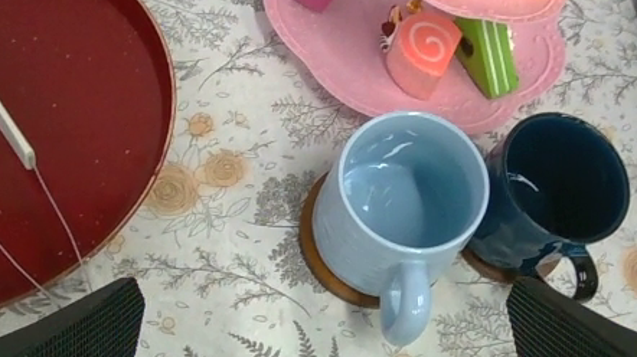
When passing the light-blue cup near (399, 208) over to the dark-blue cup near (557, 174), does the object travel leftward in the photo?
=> no
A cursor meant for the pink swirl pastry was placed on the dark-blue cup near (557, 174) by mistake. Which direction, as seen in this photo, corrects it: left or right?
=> left
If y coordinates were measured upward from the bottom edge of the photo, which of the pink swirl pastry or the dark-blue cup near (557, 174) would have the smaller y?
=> the dark-blue cup
